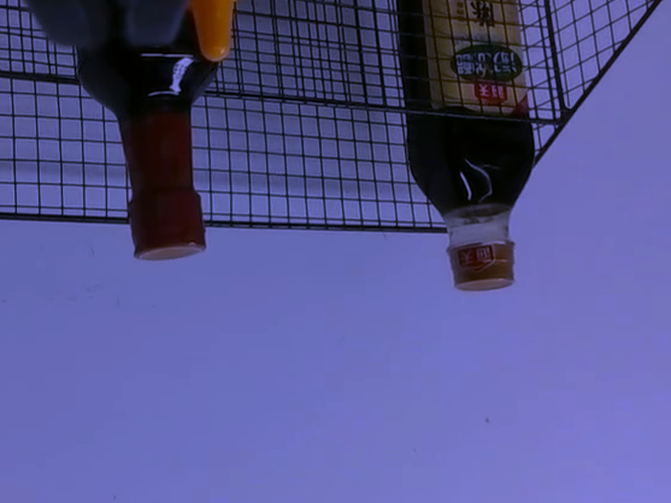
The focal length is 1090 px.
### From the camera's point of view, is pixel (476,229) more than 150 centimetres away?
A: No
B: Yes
A

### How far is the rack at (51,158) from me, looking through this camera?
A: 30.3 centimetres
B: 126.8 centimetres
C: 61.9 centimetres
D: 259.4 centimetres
C

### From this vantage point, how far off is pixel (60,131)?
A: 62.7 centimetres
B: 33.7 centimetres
A

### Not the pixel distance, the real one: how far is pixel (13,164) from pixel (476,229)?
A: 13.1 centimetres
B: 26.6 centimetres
B

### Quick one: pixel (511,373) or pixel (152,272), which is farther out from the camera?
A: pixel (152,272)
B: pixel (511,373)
B

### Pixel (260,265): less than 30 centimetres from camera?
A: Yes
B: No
B

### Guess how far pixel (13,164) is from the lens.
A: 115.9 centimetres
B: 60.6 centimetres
B

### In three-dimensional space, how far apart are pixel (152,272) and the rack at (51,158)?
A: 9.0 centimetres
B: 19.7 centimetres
A

